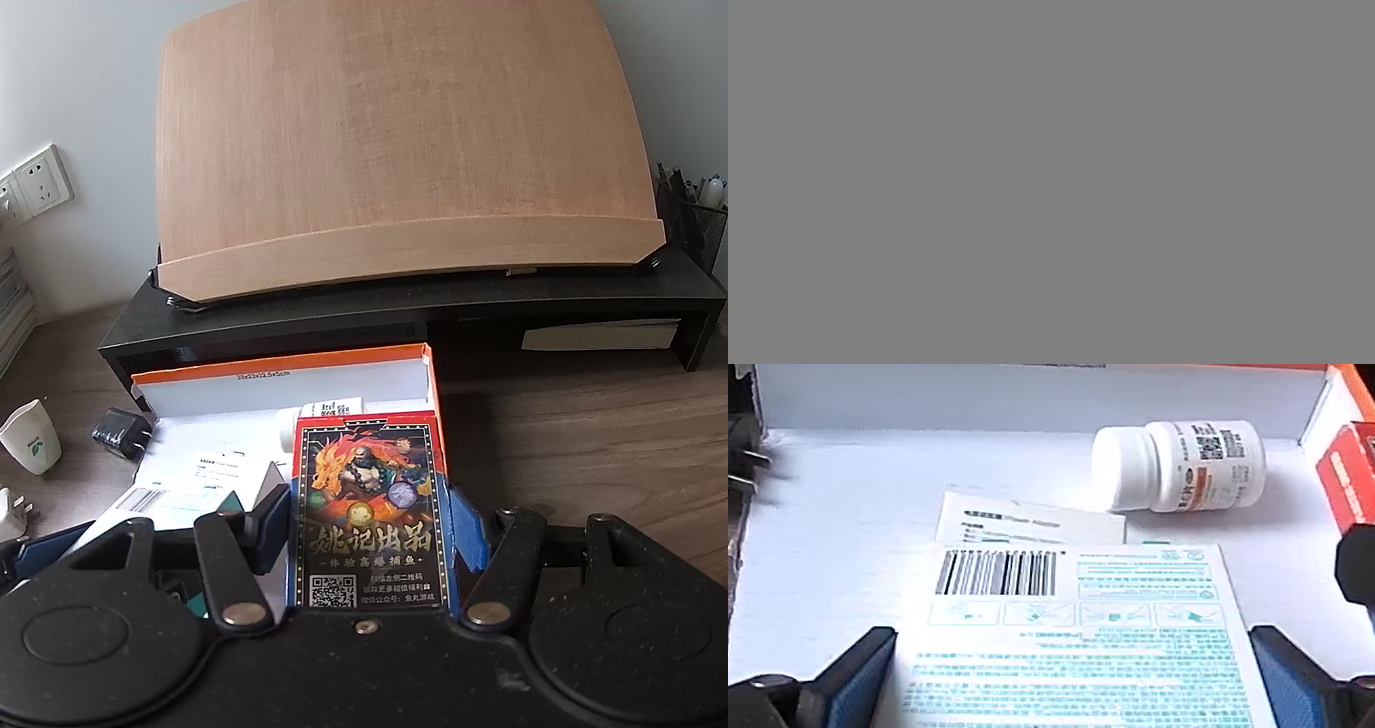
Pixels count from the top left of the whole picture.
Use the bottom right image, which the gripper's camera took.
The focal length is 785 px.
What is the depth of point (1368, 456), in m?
0.18
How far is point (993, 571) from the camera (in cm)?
15.7
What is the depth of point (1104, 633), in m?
0.14
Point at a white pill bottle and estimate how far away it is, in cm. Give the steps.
Location: (1179, 464)
Endpoints: (1092, 468), (1266, 465)
Size in the image = √((1266 - 1092)² + (468 - 465)²) = 174 px
Actual size ≈ 6.1 cm
Distance = focal length · actual size / size in the image = 785 · 6.1 / 174 = 27.5 cm
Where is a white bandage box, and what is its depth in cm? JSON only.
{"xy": [1080, 693], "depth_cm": 12.7}
